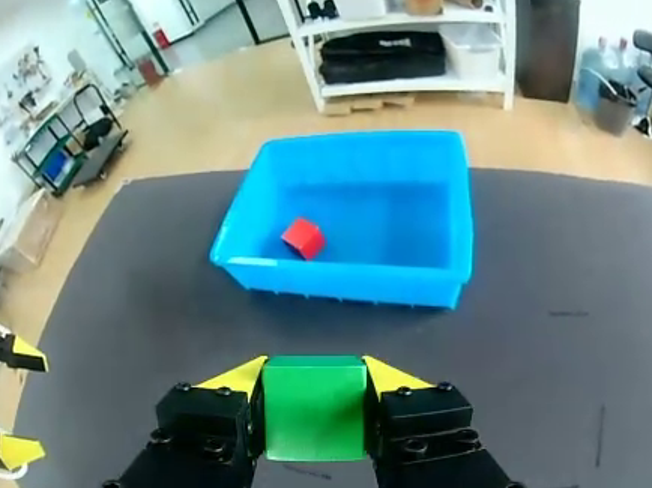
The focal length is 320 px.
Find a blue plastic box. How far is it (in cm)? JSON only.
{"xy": [383, 194], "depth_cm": 36.2}
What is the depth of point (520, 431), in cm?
19.0
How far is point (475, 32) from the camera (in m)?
1.326
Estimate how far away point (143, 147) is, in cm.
230.5
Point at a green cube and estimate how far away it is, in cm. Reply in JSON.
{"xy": [314, 394], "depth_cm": 9.1}
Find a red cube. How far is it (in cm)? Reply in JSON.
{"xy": [304, 234], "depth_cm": 32.1}
